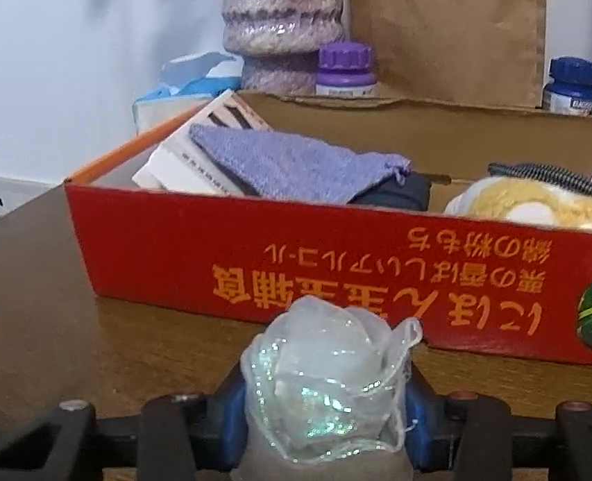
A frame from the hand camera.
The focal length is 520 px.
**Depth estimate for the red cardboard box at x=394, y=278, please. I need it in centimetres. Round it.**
The red cardboard box at x=394, y=278 sits about 21 cm away.

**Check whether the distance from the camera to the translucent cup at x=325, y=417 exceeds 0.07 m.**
Yep

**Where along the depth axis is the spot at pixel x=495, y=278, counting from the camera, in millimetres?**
Around 199 mm.

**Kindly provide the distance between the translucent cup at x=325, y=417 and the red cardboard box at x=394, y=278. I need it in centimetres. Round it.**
Roughly 12 cm in a straight line.

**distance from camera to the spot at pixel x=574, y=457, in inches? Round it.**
I'd estimate 3 in.

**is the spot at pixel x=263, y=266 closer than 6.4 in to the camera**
Nope

